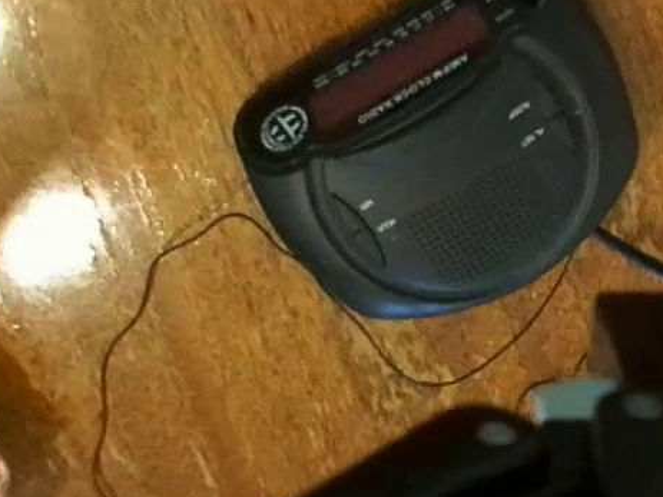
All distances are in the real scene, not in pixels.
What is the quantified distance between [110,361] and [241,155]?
0.382 feet

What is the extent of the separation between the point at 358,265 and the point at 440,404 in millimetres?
100

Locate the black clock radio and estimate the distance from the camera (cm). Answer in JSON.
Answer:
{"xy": [453, 165], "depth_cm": 35.4}

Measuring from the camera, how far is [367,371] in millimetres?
438

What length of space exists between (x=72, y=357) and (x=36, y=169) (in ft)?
0.259

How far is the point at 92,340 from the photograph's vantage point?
1.435 feet

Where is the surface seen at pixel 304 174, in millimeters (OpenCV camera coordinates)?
(-9, -25, 362)

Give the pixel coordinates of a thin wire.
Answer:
[105, 407]

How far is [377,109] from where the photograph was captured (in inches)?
14.05

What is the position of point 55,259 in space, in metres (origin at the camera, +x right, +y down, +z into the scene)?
(-0.107, 0.005, 0.425)

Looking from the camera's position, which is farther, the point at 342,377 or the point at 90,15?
the point at 342,377

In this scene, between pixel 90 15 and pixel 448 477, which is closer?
pixel 448 477

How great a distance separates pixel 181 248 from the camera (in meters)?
0.422

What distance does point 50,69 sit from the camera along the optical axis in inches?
15.72

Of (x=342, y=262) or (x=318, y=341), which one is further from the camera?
(x=318, y=341)

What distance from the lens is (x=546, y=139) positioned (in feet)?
1.153

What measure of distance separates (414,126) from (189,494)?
204 mm

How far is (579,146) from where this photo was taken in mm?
354

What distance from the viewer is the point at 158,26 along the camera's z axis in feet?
1.288
